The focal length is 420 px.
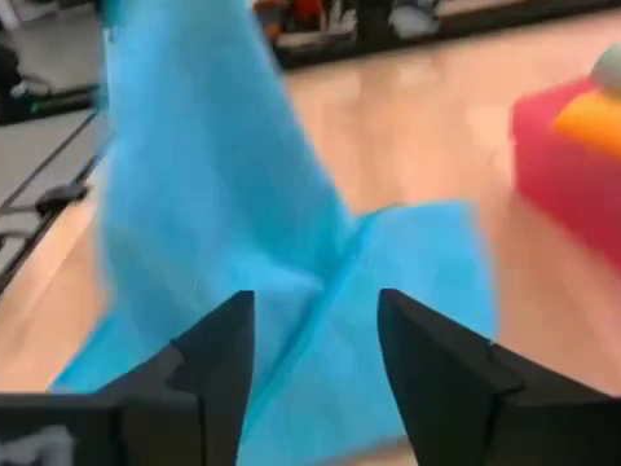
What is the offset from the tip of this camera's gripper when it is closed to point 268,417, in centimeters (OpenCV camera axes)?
(-2.2, 7.2, 9.5)

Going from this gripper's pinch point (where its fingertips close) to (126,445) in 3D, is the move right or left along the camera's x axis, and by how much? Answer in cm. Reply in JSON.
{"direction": "left", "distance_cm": 1.7}

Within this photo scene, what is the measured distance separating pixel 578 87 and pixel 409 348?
11.45 inches

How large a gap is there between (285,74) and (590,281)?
1.589 feet

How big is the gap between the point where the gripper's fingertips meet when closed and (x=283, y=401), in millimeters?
119

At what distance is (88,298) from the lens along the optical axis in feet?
1.023

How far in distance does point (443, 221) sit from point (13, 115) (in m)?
0.719

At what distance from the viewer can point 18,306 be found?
317mm

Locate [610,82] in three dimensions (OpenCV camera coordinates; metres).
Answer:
(0.184, -0.093, 0.274)

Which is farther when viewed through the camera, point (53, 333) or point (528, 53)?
point (528, 53)

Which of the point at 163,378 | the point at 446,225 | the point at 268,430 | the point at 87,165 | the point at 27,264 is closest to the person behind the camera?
the point at 163,378

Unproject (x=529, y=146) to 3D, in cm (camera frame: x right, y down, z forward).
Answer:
(14.5, -5.7, 29.2)

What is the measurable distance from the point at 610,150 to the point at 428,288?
5.25 inches

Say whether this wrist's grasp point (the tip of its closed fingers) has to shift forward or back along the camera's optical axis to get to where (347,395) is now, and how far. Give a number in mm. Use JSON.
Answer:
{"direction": "forward", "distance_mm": 104}

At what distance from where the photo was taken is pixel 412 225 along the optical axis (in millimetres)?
283

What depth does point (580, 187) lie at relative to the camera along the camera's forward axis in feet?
0.870

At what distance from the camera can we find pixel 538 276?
10.50 inches

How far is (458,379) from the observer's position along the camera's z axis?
7.0 cm

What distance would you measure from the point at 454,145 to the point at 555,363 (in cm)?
22.5

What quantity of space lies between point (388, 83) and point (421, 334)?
49.5cm

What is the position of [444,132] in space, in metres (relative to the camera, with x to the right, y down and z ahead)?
(0.127, -0.096, 0.416)

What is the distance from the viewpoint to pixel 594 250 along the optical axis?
27.1cm

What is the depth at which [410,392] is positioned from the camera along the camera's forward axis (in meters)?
0.087

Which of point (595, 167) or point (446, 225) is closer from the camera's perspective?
point (595, 167)

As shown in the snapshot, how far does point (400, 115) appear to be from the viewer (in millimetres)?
456

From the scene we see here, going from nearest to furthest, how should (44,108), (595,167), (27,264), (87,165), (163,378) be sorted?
(163,378) < (595,167) < (27,264) < (87,165) < (44,108)

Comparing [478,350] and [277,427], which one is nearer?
[478,350]
